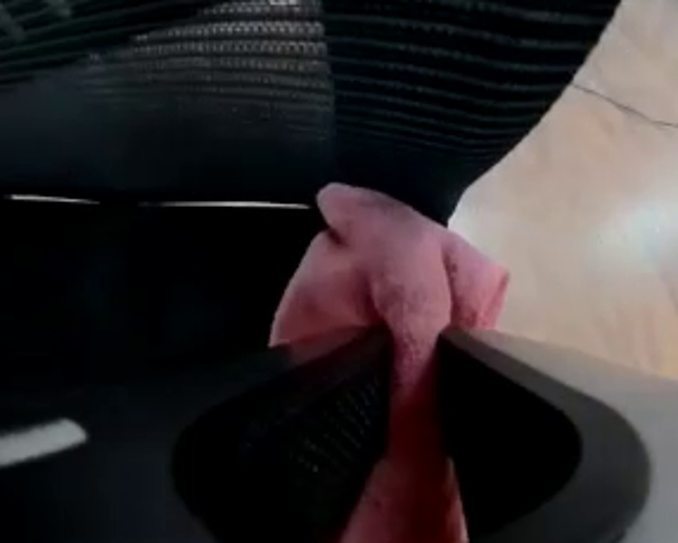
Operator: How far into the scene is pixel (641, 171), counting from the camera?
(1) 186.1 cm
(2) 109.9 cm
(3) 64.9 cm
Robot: 3
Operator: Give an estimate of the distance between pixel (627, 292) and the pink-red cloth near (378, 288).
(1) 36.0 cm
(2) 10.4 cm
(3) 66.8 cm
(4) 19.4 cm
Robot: 3
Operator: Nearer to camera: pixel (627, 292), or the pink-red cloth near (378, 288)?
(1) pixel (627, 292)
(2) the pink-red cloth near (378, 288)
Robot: 2
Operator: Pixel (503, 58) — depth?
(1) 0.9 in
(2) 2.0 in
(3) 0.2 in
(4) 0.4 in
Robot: 2
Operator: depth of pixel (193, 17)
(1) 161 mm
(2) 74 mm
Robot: 2
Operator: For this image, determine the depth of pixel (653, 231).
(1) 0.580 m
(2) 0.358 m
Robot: 1
